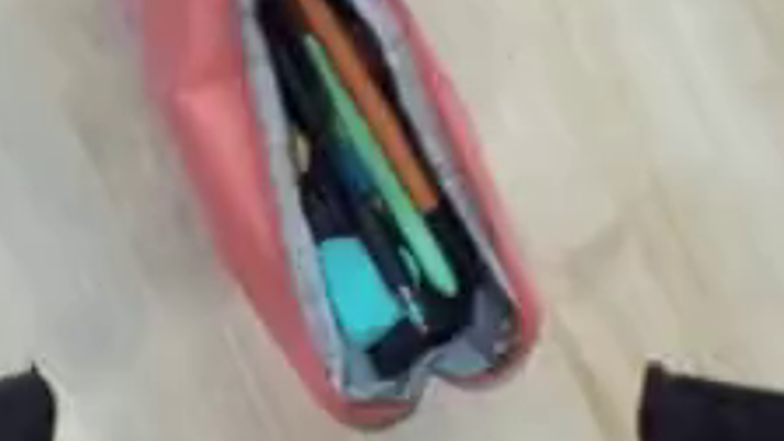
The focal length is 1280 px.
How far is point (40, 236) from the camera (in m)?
0.505
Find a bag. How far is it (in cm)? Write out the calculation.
Position in the image: (299, 89)
Edge pixels: (187, 160), (431, 55)
Size in pixels = sqrt((431 - 187)^2 + (160 - 55)^2) = 266 px
True size: about 9.0 cm
Distance = focal length * true size / size in pixels = 1280 * 9.0 / 266 = 43.3 cm
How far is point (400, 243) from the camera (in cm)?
47.6
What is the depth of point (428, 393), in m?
0.506
